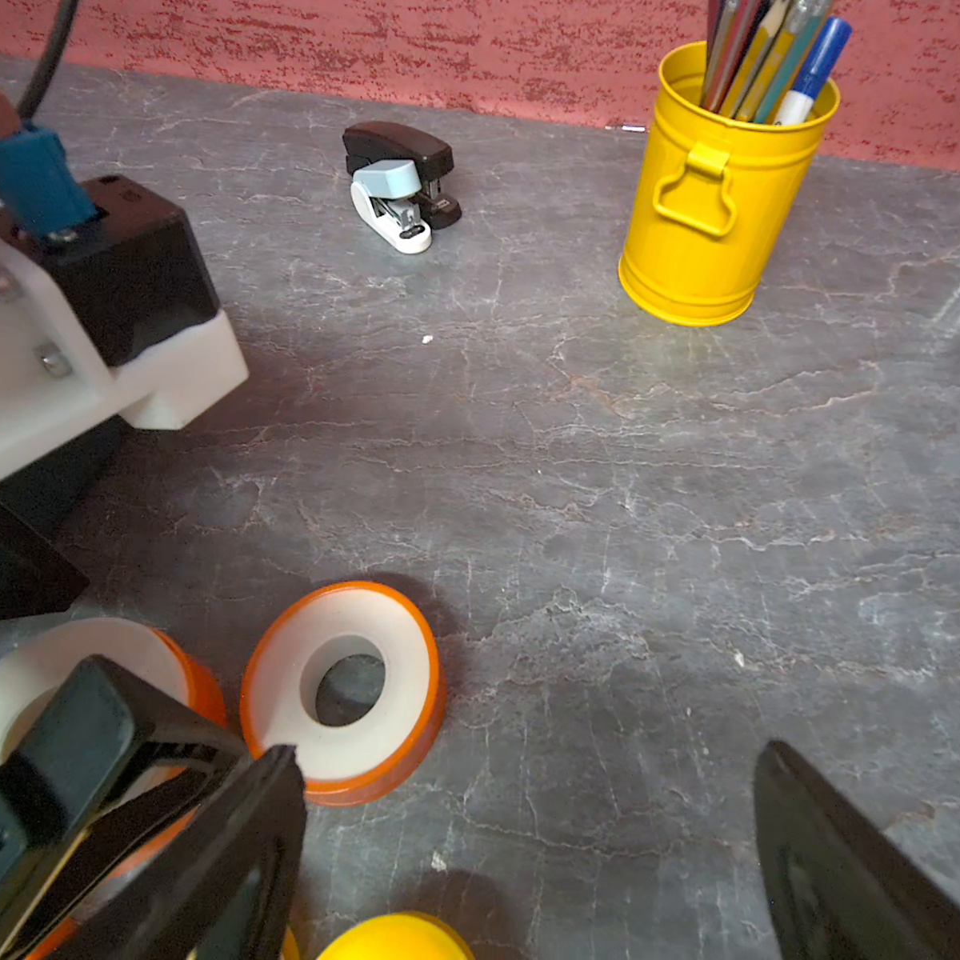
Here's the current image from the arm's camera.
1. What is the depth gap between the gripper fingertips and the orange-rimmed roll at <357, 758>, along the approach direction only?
Approx. 6.0 cm.
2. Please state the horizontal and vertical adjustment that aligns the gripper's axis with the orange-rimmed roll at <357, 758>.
5.6 cm to the left; 7.5 cm down.
